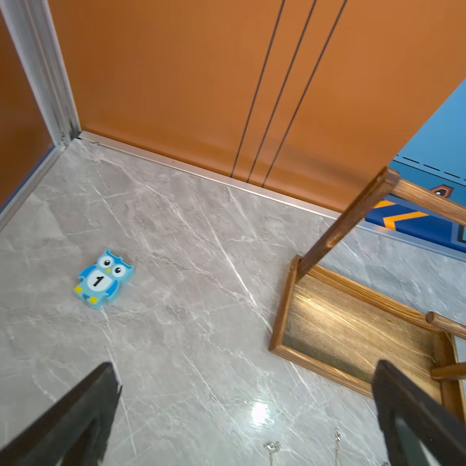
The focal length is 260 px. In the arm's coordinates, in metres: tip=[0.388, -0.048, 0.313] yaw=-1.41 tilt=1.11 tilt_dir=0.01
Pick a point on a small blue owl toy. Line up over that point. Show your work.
Small blue owl toy: at (101, 280)
Where the gripper would land: (178, 412)
Offset right in the image ≈ -0.125 m
Offset up in the image ≈ 0.142 m
Image right, in the arm's axes = (cos(yaw), sin(yaw)) = (cos(-1.41), sin(-1.41)) = (0.160, -0.987)
Image up, in the arm's axes = (-sin(yaw), cos(yaw)) = (0.987, 0.160)
Move = offset right · image right + offset up · image up = -0.125 · (0.160, -0.987) + 0.142 · (0.987, 0.160) = (0.120, 0.146) m
Target = tip + move = (0.388, -0.048) + (0.120, 0.146) = (0.508, 0.098) m
Distance to move = √(0.120² + 0.146²) = 0.189 m
Lined up before moving (within 0.02 m)? 0.189 ≥ 0.02, so no
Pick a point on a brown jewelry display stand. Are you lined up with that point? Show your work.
Brown jewelry display stand: at (339, 327)
Where the gripper would land: (178, 412)
Offset right in the image ≈ 0.248 m
Offset up in the image ≈ 0.113 m
Image right, in the arm's axes = (cos(yaw), sin(yaw)) = (cos(-1.41), sin(-1.41)) = (0.160, -0.987)
Image up, in the arm's axes = (-sin(yaw), cos(yaw)) = (0.987, 0.160)
Move = offset right · image right + offset up · image up = 0.248 · (0.160, -0.987) + 0.113 · (0.987, 0.160) = (0.151, -0.227) m
Target = tip + move = (0.388, -0.048) + (0.151, -0.227) = (0.539, -0.275) m
Distance to move = √(0.151² + (-0.227)²) = 0.273 m
Lined up (within 0.02 m)? 0.273 ≥ 0.02, so no
